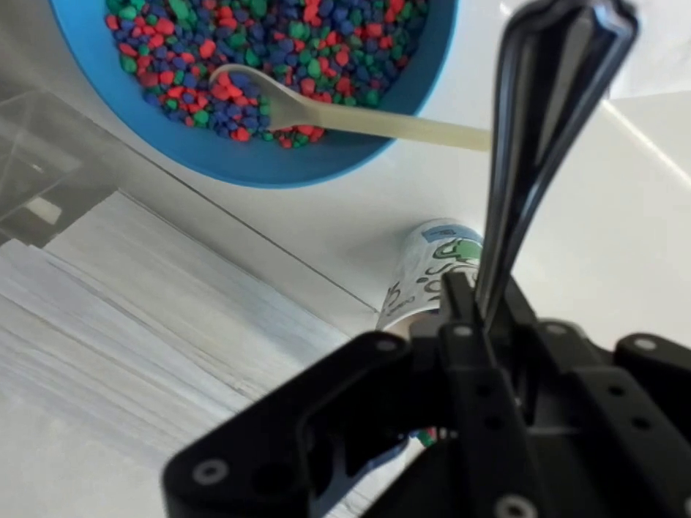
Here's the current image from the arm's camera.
Tell me: the spot at (221, 216) or the spot at (655, 61), which is nearer the camera? the spot at (655, 61)
Tell me: the spot at (250, 156) or the spot at (397, 495), which is nearer the camera? the spot at (397, 495)
Tell me: the spot at (598, 329) or the spot at (654, 143), which is nearer the camera? the spot at (654, 143)
